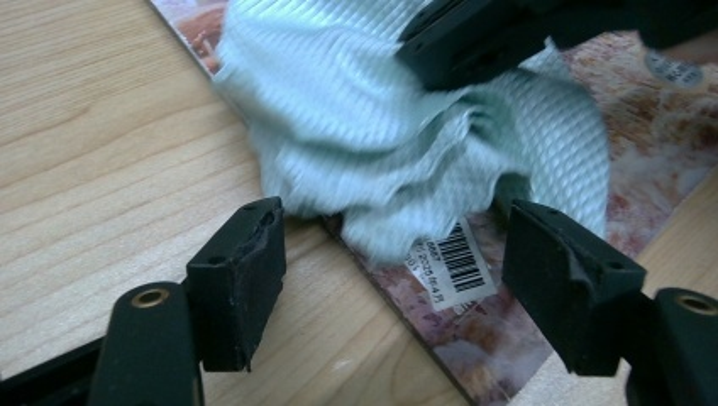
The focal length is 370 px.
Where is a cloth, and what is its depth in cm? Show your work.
Pixel: (392, 154)
Opposite edges: (249, 131), (603, 131)
Apparent size = 603 − 249 = 354 px
Actual size ≈ 10.0 cm
Distance = focal length × actual size ÷ apparent size = 370 × 10.0 ÷ 354 = 10.5 cm
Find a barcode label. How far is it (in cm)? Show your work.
Pixel: (447, 264)
Opposite edges: (420, 282), (479, 256)
Apparent size = √((479 − 420)² + (282 − 256)²) = 64 px
Actual size ≈ 1.9 cm
Distance = focal length × actual size ÷ apparent size = 370 × 1.9 ÷ 64 = 11.0 cm
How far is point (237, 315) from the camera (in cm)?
6.5
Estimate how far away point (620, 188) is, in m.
0.123
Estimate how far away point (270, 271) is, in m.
0.079
